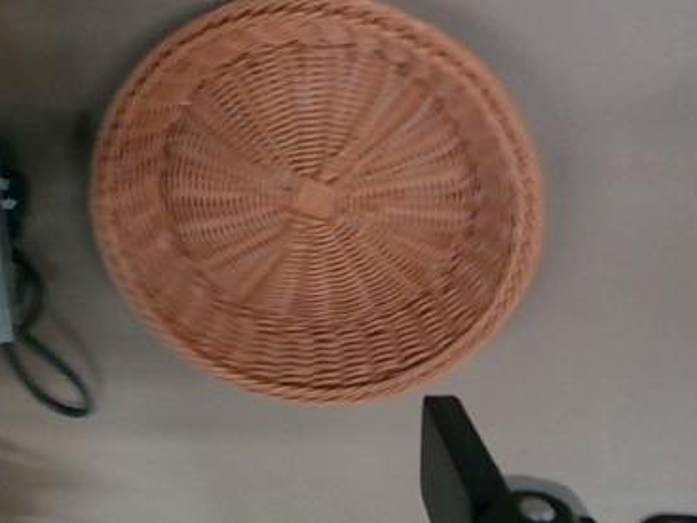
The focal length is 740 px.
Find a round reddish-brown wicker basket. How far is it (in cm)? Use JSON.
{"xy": [318, 198], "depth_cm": 51.9}
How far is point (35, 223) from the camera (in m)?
0.57
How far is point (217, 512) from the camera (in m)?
0.66
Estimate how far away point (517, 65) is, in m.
0.48
